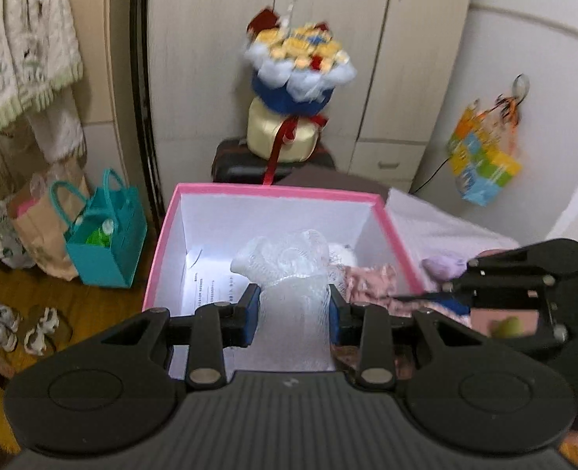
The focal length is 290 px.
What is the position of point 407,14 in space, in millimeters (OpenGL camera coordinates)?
(389, 714, -697)

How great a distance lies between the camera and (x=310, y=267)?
0.483 feet

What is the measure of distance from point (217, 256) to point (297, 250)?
19.8 cm

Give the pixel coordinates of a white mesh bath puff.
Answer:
(290, 271)

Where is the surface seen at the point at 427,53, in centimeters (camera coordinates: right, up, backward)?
(49.8, 64.0, -81.0)

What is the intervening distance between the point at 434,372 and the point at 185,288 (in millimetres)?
291

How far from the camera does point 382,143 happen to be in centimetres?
106.3

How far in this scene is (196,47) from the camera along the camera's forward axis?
2.222 feet

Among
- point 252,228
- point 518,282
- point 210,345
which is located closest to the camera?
point 210,345

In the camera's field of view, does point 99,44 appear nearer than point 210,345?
No

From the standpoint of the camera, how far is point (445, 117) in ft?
3.283

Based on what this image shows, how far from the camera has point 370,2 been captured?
66.0cm

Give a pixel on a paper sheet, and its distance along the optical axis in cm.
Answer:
[210, 287], 31.6 cm

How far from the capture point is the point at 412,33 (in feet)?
2.460

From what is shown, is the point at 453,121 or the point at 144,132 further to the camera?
the point at 453,121

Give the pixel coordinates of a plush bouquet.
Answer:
(298,83)

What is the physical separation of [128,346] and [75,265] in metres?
0.888

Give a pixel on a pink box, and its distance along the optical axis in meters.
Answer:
[163,241], 0.218 meters

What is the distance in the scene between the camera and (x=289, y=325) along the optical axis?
0.121 m

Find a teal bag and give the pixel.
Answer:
(106, 236)

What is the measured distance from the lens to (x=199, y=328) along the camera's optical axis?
0.289 ft

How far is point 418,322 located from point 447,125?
1.178 meters
